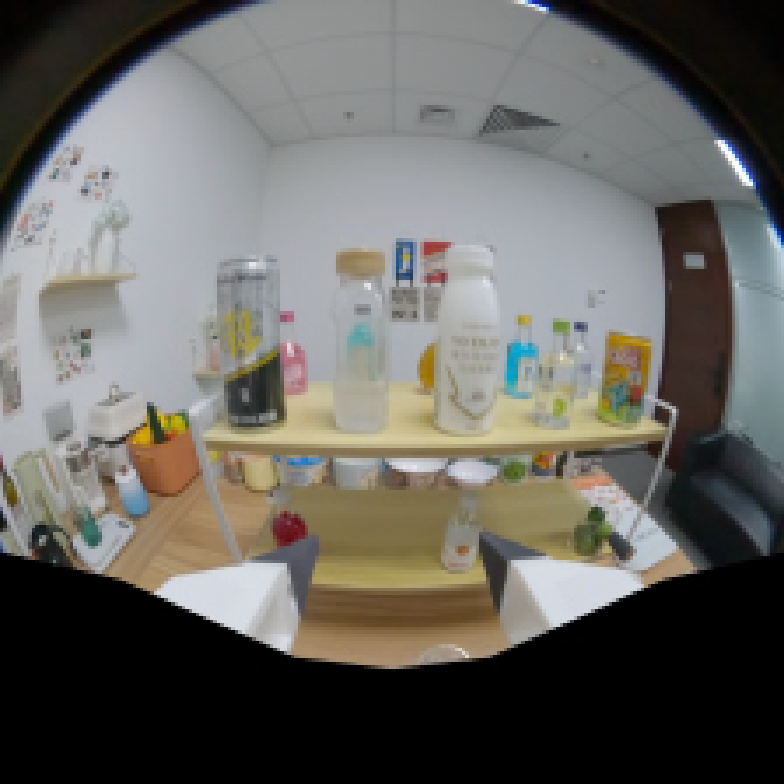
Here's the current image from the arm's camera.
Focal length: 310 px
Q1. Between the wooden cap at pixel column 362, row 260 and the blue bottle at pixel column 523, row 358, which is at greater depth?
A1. The blue bottle

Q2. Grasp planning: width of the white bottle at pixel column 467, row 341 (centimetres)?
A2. Around 5.2 centimetres

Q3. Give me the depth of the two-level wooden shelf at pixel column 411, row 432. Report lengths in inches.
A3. Around 9.9 inches

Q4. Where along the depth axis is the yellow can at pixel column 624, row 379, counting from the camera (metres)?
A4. Around 0.233 metres

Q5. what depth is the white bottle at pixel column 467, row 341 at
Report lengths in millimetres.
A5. Around 220 millimetres

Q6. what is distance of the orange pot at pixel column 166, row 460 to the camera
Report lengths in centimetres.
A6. Around 57.9 centimetres

